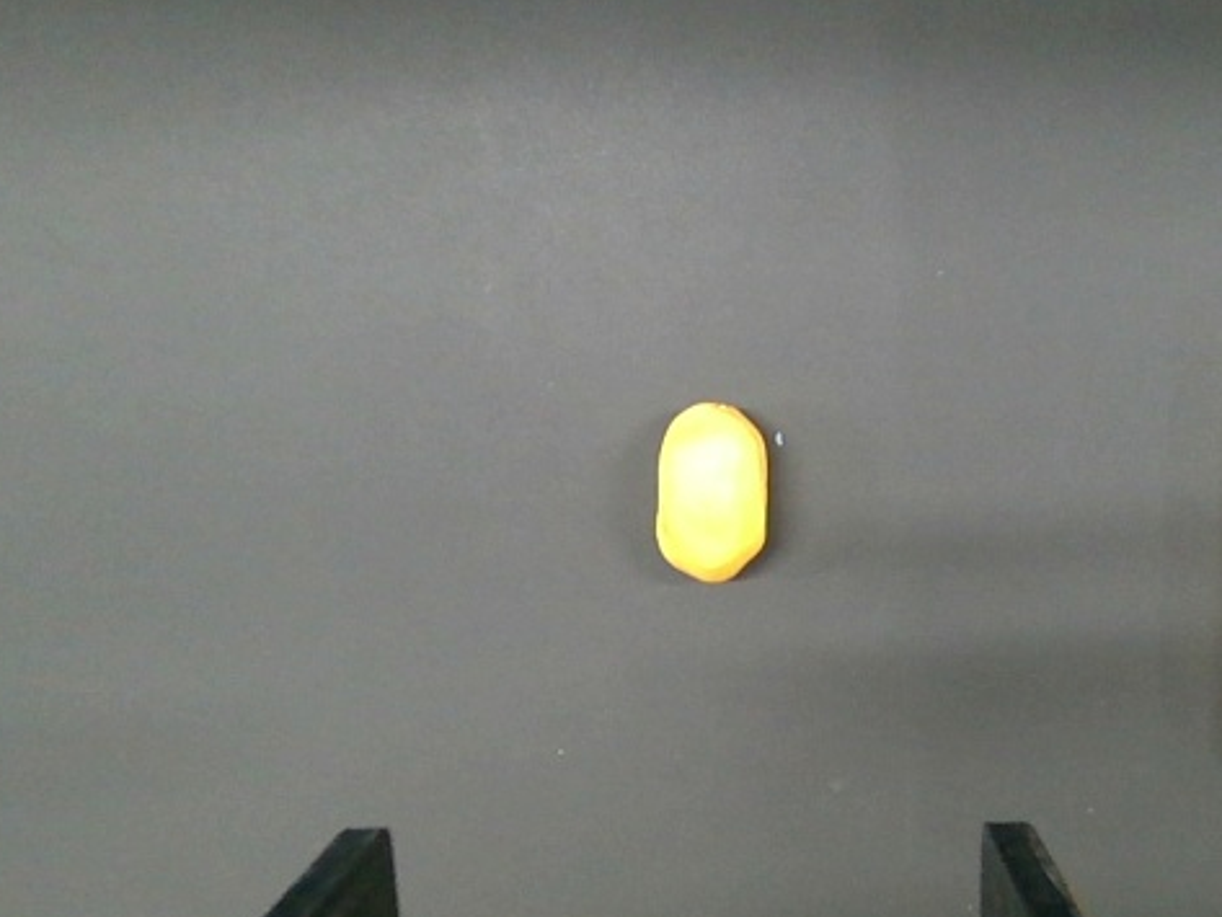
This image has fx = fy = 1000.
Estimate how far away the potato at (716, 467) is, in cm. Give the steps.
True size: about 9.2 cm
Opposite edges: (705, 582), (723, 403)
Size in the image = sqrt((723 - 705)^2 + (582 - 403)^2) = 180 px
Distance = focal length * true size / size in the image = 1000 * 9.2 / 180 = 51.1 cm
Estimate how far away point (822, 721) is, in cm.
57.3
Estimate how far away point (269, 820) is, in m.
0.592
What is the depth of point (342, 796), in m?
0.588
